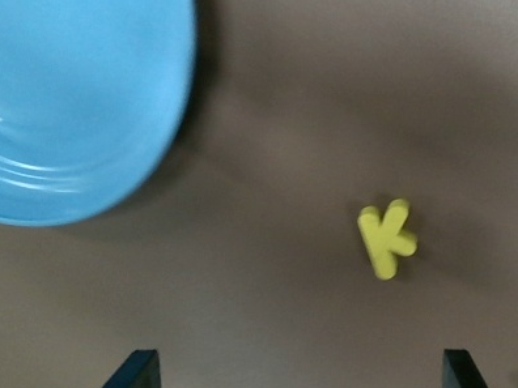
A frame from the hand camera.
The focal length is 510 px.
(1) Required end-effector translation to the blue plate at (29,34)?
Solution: left 5.0 inches / up 4.6 inches / forward 2.8 inches
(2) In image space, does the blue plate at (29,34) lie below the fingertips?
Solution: no
